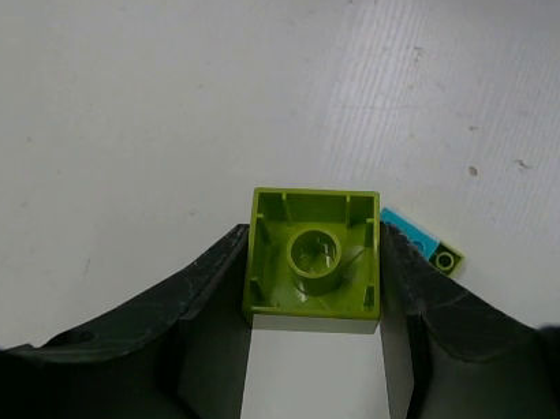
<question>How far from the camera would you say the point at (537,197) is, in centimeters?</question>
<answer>around 28.5 centimeters</answer>
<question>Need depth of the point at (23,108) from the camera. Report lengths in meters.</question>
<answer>around 0.383 meters</answer>
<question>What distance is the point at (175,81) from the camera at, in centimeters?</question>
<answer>around 35.0 centimeters</answer>
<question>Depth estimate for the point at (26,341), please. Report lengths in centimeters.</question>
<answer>around 37.9 centimeters</answer>
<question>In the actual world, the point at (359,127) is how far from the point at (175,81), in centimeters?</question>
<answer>around 12.5 centimeters</answer>
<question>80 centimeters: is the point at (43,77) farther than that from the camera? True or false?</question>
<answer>false</answer>
